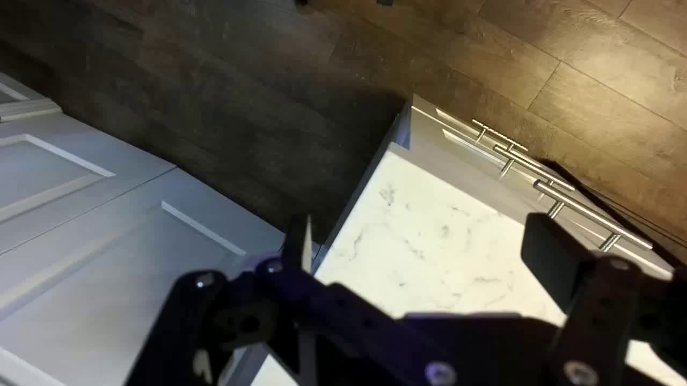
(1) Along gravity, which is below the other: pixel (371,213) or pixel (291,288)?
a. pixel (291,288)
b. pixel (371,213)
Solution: b. pixel (371,213)
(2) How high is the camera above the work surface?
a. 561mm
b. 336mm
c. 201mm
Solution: b. 336mm
